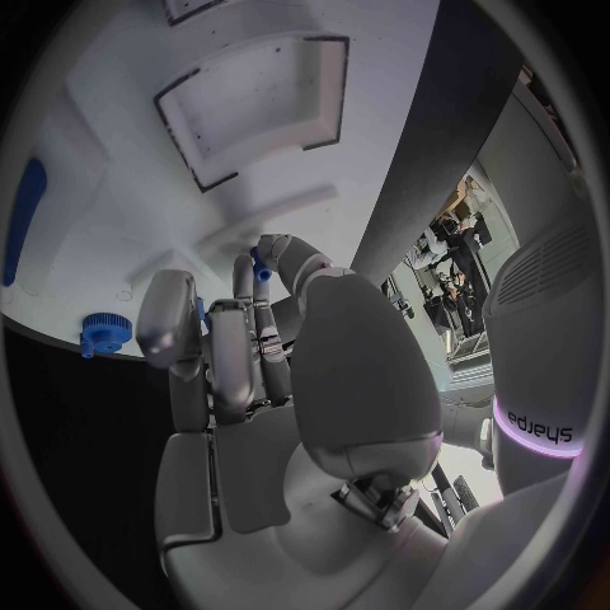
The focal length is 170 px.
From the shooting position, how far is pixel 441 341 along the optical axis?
96.12 inches

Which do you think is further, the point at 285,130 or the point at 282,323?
the point at 282,323

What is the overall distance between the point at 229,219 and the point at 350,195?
95 millimetres

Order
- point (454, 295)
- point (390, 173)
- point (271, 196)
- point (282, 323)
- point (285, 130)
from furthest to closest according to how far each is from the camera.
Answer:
point (454, 295) → point (282, 323) → point (390, 173) → point (271, 196) → point (285, 130)

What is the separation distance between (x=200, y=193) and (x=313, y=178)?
71 millimetres

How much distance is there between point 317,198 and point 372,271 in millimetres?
272

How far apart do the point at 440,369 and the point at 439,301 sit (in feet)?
3.354

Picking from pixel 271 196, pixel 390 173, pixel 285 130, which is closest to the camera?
pixel 285 130

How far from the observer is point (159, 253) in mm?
94

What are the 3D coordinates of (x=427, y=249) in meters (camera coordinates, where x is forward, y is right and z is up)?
(1.966, 1.780, 0.615)

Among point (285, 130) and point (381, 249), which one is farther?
point (381, 249)

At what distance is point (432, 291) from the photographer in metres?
2.300

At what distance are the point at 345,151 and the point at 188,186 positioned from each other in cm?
9.4

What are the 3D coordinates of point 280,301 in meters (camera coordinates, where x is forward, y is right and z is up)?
(0.277, -0.033, 0.003)

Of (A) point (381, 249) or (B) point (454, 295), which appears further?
(B) point (454, 295)

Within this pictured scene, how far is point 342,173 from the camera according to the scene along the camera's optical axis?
0.345ft

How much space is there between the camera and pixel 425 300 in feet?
8.195

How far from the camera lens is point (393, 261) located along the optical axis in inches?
13.38

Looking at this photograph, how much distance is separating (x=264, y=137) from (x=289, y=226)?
0.226 feet

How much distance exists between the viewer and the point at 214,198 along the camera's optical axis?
0.282ft

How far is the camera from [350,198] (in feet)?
0.429

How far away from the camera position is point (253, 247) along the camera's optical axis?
0.128 metres

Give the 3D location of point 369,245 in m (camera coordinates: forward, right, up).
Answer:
(0.236, 0.101, 0.069)
